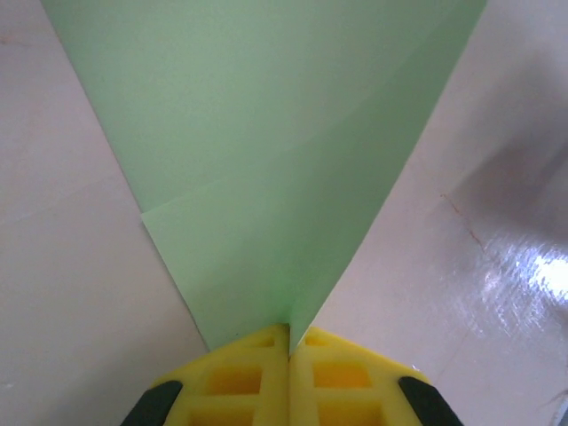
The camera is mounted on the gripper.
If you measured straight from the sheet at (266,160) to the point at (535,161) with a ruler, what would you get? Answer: Just about 14.4 cm.
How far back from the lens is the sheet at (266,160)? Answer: It's about 10.3 cm away.
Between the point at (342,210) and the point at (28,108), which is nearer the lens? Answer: Looks like the point at (28,108).
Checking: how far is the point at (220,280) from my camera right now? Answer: Close to 9.6 cm.
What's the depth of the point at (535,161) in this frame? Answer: About 16.9 cm from the camera.
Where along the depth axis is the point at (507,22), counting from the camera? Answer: 15.5 cm.
